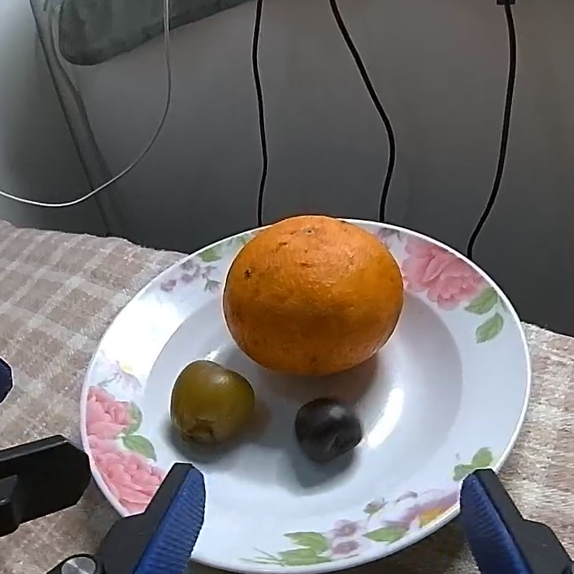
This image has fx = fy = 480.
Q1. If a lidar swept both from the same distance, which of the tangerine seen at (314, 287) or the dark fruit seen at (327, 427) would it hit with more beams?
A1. the tangerine

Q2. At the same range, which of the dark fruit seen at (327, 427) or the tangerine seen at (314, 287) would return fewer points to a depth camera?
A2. the dark fruit

